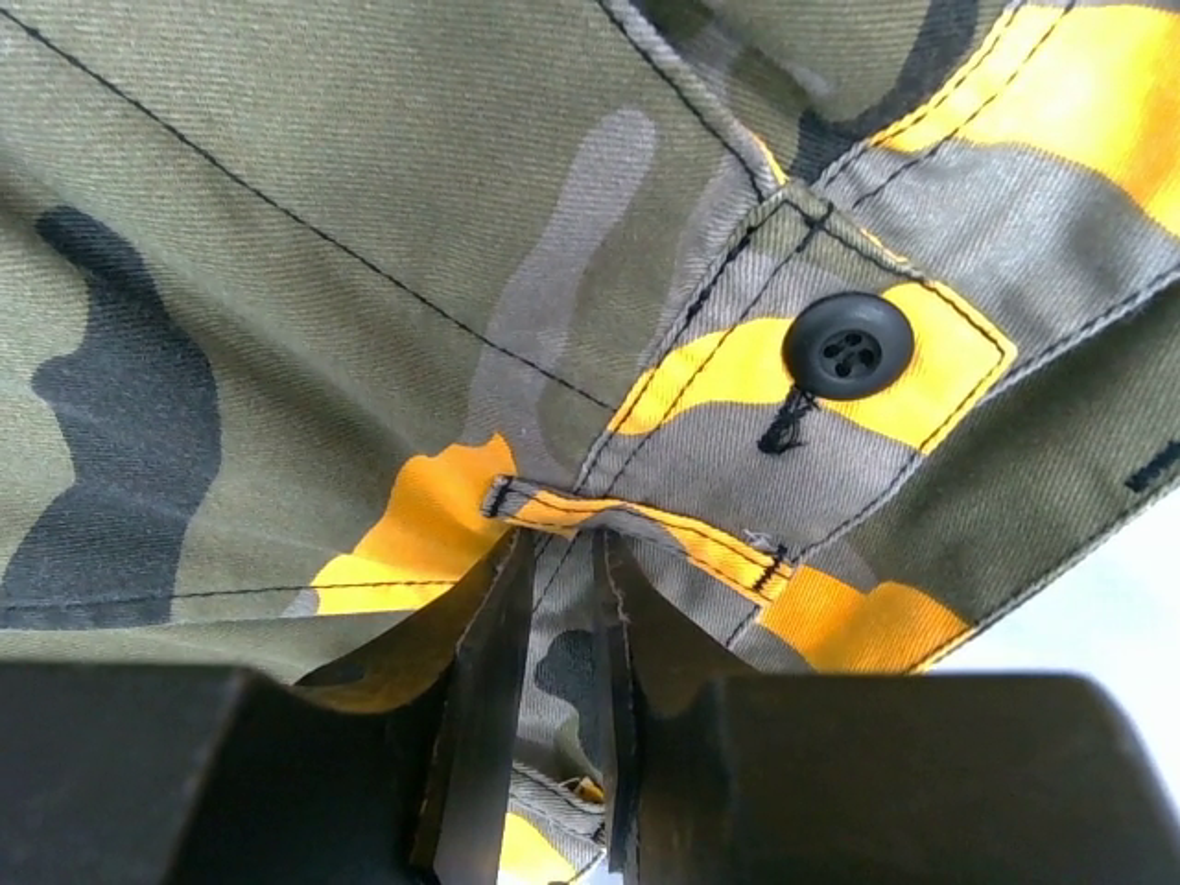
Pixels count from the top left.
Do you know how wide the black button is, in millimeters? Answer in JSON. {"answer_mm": 19}
